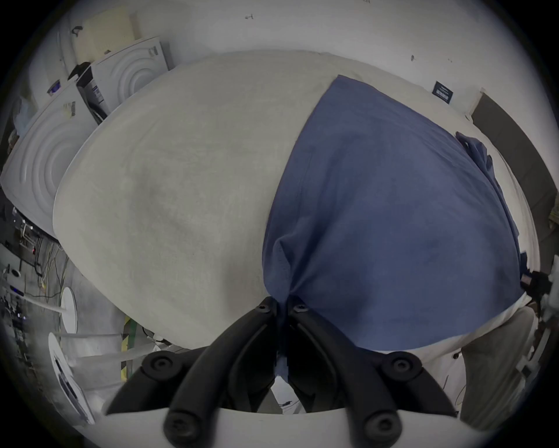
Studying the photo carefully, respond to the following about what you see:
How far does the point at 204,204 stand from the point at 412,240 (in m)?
0.20

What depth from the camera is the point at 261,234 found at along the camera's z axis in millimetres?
126

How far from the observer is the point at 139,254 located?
4.62 inches

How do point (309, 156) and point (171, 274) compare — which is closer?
point (171, 274)

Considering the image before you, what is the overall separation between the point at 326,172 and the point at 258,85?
0.25 metres

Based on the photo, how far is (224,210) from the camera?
13.4 centimetres

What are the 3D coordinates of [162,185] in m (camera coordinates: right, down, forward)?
(-0.125, -0.041, 0.145)

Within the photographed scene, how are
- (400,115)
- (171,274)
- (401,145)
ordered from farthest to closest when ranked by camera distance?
(400,115) → (401,145) → (171,274)

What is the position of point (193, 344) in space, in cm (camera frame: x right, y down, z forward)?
(-6.6, 9.2, 9.5)

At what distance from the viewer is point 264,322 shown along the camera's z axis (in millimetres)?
77

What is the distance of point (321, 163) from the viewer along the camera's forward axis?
0.15m

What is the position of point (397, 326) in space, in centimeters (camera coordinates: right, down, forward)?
(10.6, 9.2, 10.6)

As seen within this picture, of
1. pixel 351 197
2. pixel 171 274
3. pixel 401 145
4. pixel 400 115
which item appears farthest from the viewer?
pixel 400 115

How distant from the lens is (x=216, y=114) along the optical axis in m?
0.20

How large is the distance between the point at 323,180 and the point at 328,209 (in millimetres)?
29

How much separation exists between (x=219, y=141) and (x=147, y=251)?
0.459 feet

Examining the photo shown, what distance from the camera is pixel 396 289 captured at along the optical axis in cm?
11.6

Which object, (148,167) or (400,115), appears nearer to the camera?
(148,167)

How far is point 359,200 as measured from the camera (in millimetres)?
139

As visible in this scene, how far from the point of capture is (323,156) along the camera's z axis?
15.5cm

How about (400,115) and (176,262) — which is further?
(400,115)

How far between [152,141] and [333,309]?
12.02 inches

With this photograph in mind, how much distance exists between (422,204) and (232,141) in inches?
8.90
